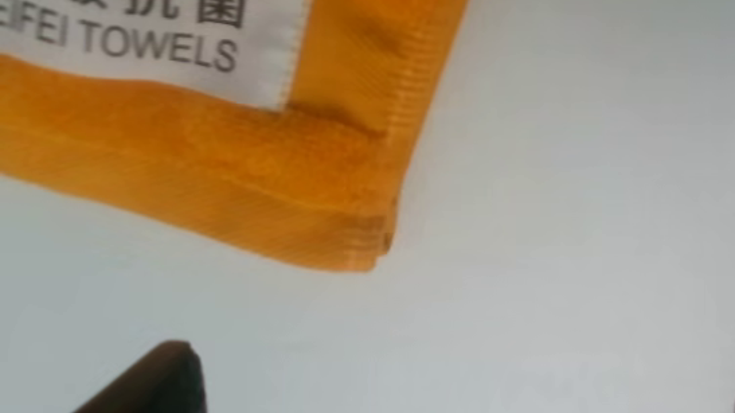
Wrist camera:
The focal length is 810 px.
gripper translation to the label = 5.8cm to the left, 4.3cm up and 5.5cm forward
